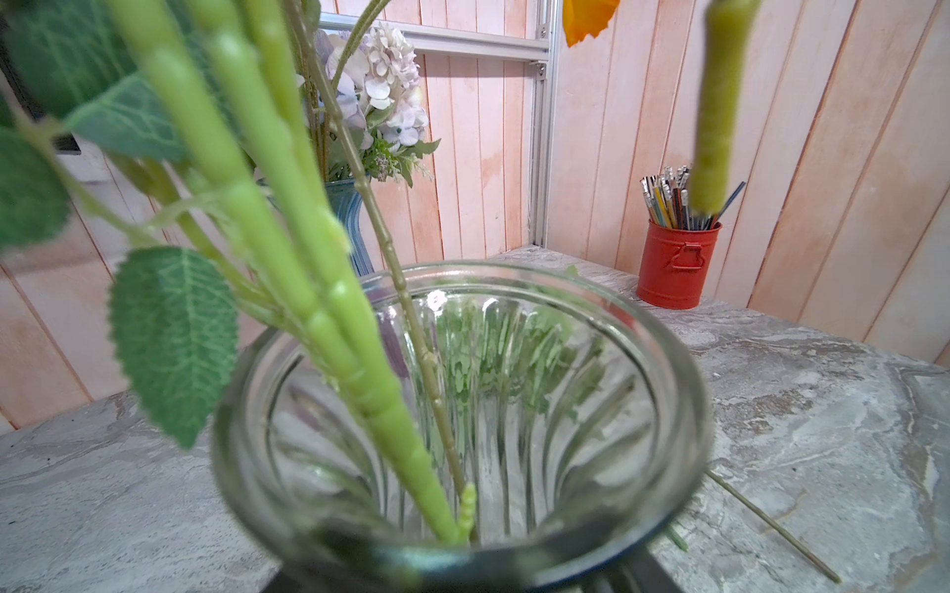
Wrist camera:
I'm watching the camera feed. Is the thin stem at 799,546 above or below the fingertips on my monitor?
below
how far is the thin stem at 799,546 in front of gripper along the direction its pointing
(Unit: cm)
7.0cm
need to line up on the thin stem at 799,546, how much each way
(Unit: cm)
22.8cm right, 15.4cm down
